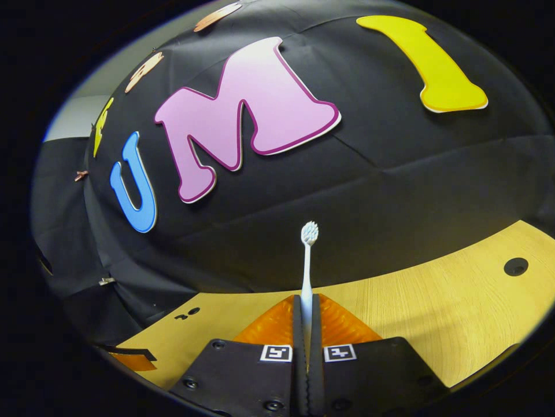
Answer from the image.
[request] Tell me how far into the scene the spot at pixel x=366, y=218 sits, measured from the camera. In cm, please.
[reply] 28.4 cm
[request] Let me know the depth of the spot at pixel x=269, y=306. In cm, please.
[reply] 40.8 cm
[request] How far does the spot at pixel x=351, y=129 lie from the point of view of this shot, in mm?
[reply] 240 mm
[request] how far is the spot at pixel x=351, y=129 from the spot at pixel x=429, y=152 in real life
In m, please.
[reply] 0.135 m
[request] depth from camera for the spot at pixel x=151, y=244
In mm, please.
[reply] 572 mm
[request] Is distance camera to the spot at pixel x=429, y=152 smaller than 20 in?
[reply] yes
